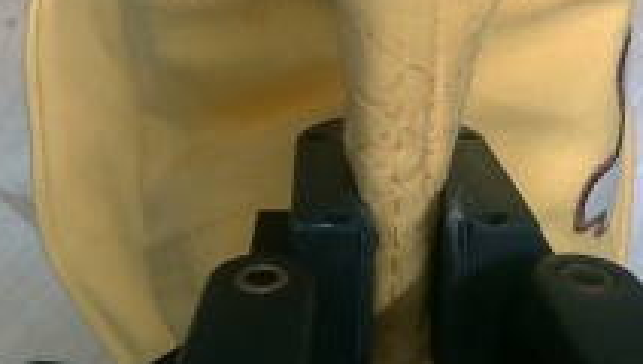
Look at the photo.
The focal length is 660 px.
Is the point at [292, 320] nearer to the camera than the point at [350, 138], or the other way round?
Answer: The point at [292, 320]
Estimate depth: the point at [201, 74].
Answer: 15.0 centimeters
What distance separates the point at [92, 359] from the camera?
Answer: 31.7 centimeters
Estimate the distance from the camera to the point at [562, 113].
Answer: 14.2 centimeters
